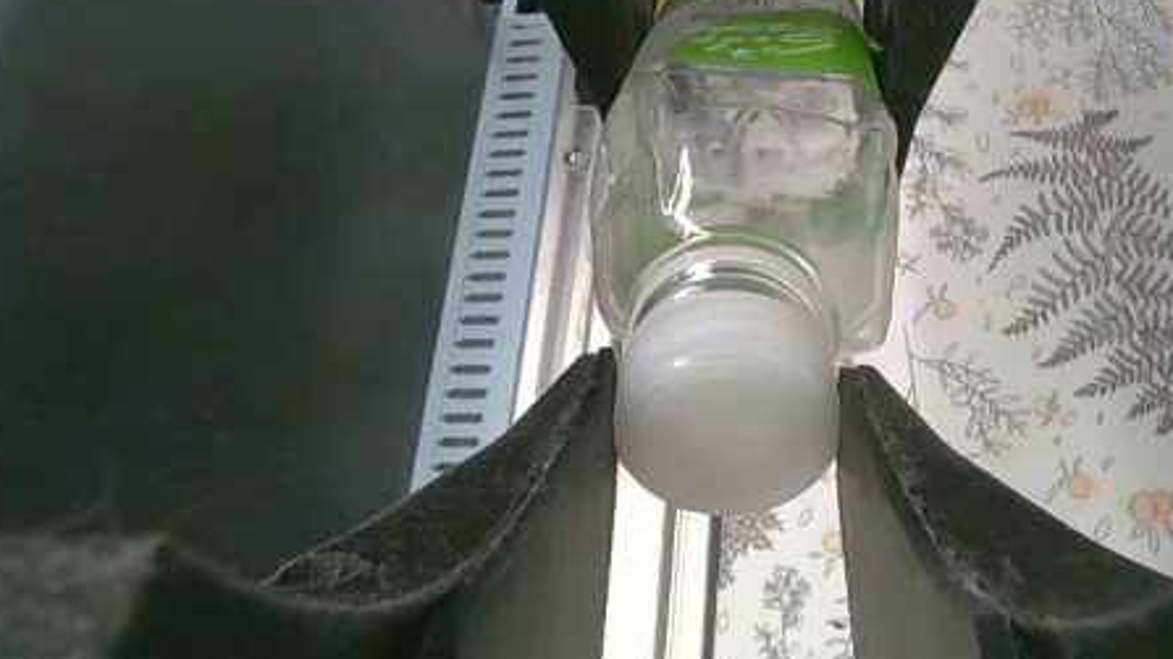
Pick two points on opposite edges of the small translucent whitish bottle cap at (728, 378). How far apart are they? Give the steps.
Real size ~ 3.3 cm
Edge pixels: (728, 282), (728, 513)
Size in the image = 513 - 282 = 231 px
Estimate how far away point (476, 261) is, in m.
0.479
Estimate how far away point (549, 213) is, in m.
0.484
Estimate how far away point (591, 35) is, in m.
0.209
